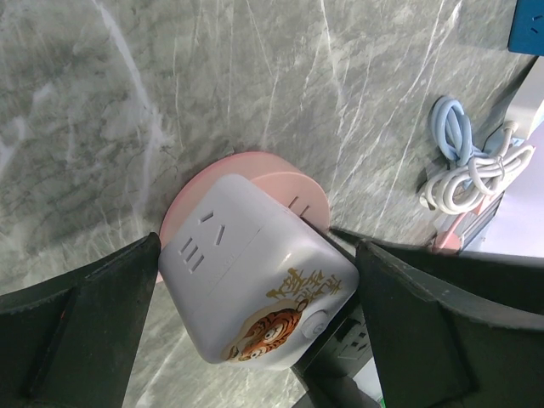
When the spot at pixel (373,164) and the spot at pixel (246,220) are compared by camera distance, the farther is the spot at pixel (373,164).
The spot at pixel (492,383) appears at a camera distance of 0.061m.
Between the spot at pixel (284,211) and the spot at pixel (503,27), the lens is nearest to the spot at pixel (284,211).
